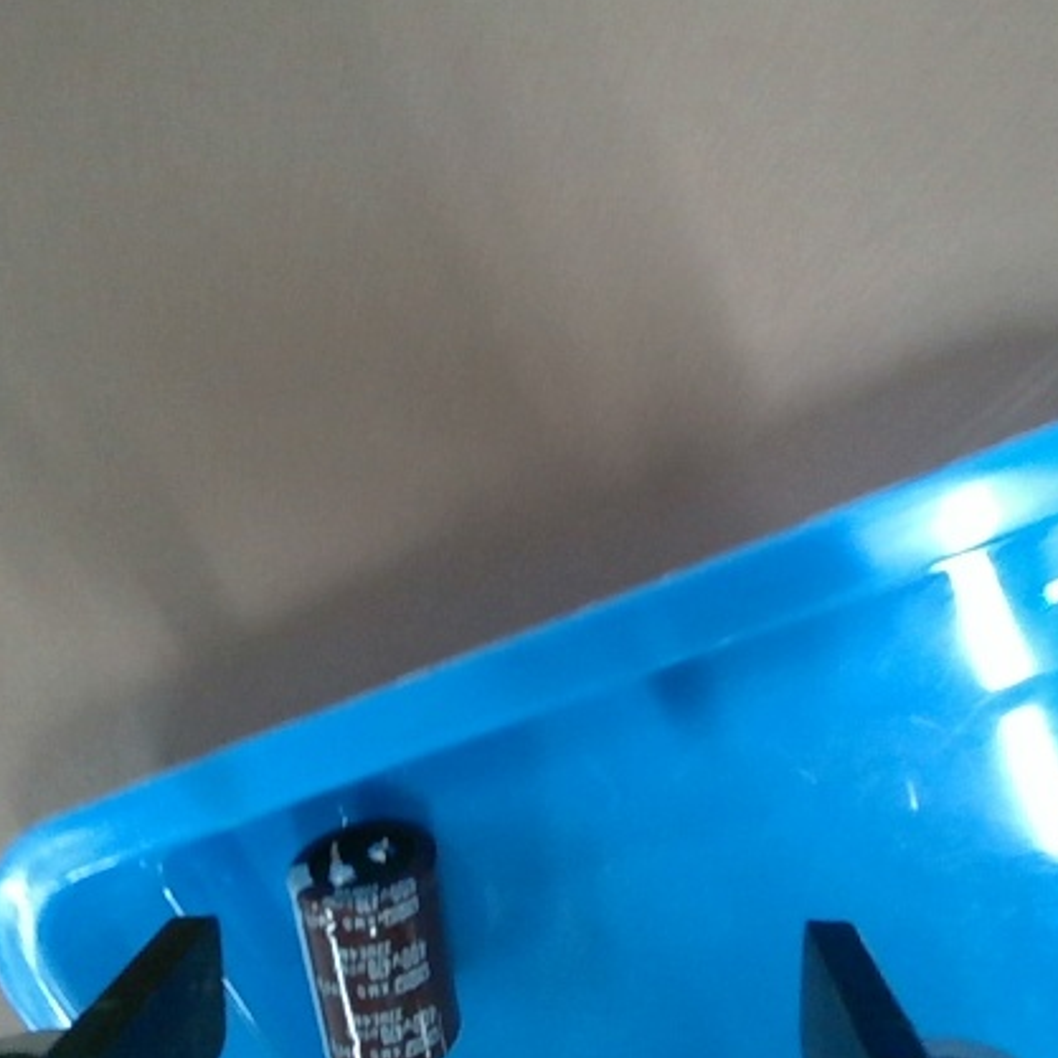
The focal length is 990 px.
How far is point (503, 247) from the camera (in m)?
0.171
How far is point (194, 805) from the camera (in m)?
0.176
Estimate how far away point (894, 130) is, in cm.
15.8
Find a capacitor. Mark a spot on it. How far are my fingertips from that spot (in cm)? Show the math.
Where the fingertips would meet: pixel (512, 976), depth ≈ 16.4 cm
Capacitor: pixel (366, 879), depth ≈ 19.3 cm
Forward = object depth - fingertip depth = 19.3 - 16.4 = 2.9 cm
Right of the fingertips ≈ -3.0 cm
Down from the fingertips ≈ -0.8 cm
Straight-line distance = √(forward² + right² + down²) = √(2.9² + (-3.0)² + (-0.8)²) = 4.2 cm
